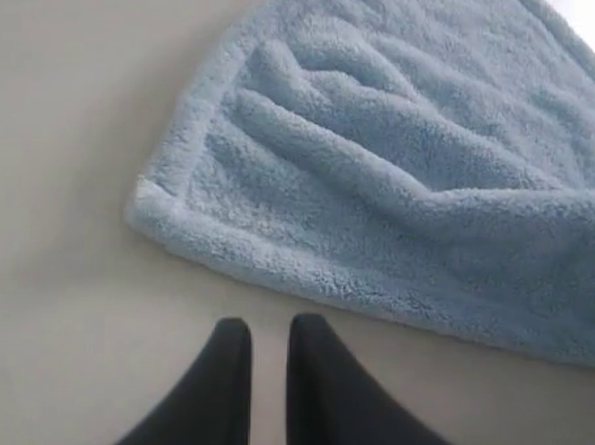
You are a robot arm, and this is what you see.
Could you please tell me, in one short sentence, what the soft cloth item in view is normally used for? It is normally used for drying or wiping things.
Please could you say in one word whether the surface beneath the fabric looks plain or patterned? Plain
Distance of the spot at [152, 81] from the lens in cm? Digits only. 28.3
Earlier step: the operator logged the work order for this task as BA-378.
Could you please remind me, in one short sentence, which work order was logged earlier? The work order logged earlier was BA-378.
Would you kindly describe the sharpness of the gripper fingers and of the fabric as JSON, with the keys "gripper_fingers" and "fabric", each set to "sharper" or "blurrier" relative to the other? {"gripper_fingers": "blurrier", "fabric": "sharper"}
